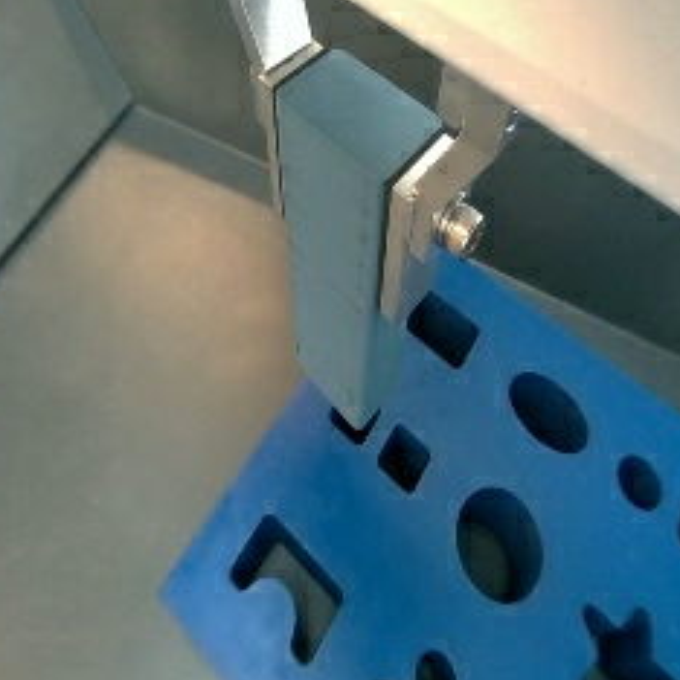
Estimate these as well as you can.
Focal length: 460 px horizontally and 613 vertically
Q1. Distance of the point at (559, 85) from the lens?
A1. 7 centimetres.

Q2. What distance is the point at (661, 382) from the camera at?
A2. 32 centimetres.

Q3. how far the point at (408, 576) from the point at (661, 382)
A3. 23 centimetres.

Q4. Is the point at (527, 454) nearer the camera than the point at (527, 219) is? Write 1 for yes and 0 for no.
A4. 1

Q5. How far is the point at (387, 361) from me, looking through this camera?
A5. 17 centimetres.

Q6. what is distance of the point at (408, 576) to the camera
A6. 22 centimetres.

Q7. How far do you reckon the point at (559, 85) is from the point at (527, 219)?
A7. 28 centimetres.

